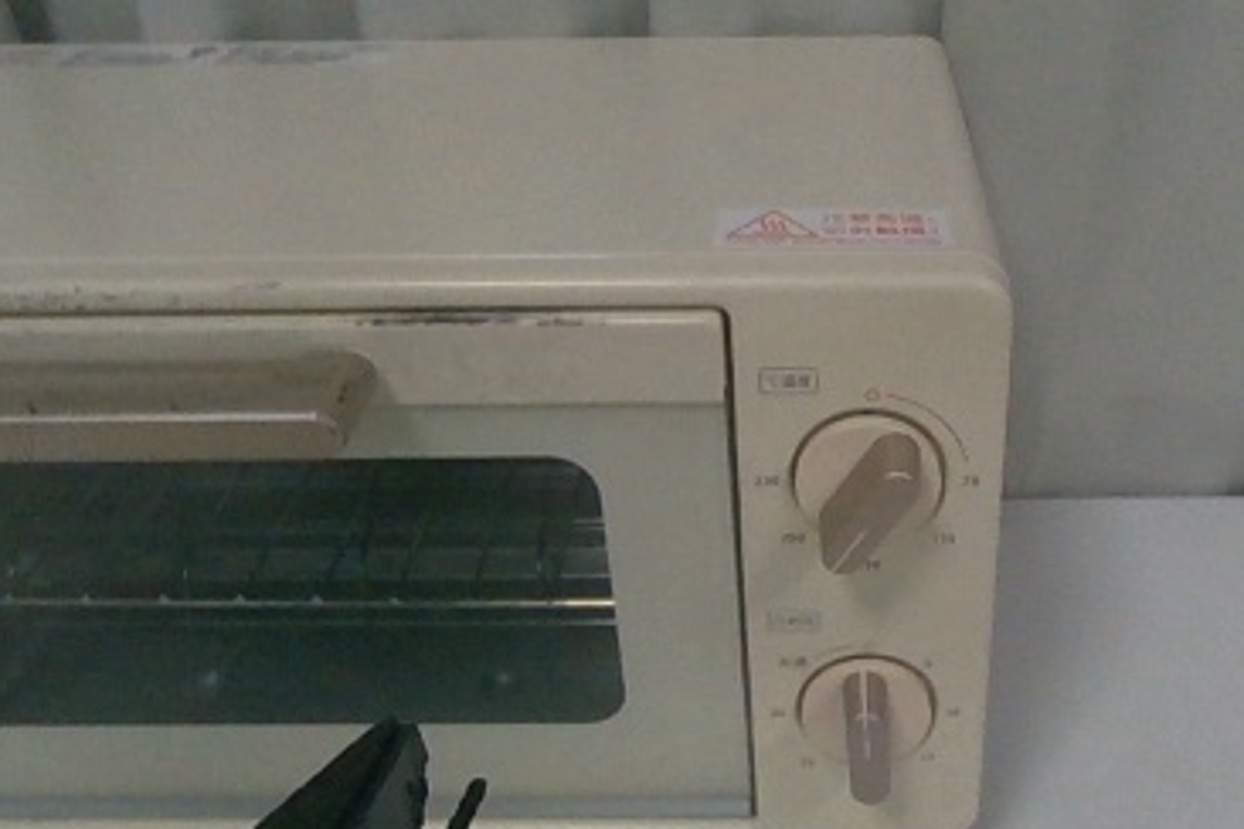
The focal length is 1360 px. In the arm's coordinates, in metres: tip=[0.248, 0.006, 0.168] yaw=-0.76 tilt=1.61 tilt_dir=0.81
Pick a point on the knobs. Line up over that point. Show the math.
Knobs: pixel (871, 501)
Spot straight below the gripper: below the picture
Offset right in the picture ~ 0.003 m
Offset up in the picture ~ 0.185 m
Picture right, in the arm's axes = (cos(yaw), sin(yaw)) = (cos(-0.76), sin(-0.76)) = (0.725, -0.689)
Picture up, in the arm's axes = (-sin(yaw), cos(yaw)) = (0.689, 0.725)
Move = offset right * picture right + offset up * picture up = 0.003 * (0.725, -0.689) + 0.185 * (0.689, 0.725) = (0.130, 0.132) m
New position = tip + move = (0.248, 0.006) + (0.130, 0.132) = (0.378, 0.138) m
Length of the move = sqrt(0.130**2 + 0.132**2) = 0.185 m
Lined up to begin with (within 0.02 m)? 0.185 >= 0.02, so no
